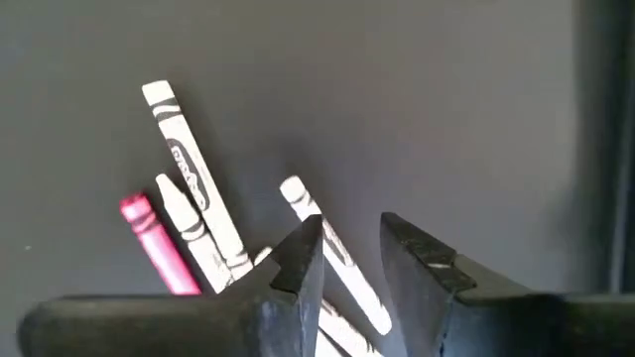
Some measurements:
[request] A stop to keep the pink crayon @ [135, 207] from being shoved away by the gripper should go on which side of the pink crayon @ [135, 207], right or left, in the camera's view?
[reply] left
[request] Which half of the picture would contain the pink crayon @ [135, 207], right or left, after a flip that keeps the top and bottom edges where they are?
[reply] right
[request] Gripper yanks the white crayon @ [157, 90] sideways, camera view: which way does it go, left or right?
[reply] right
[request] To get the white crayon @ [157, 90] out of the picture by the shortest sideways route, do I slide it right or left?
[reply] left
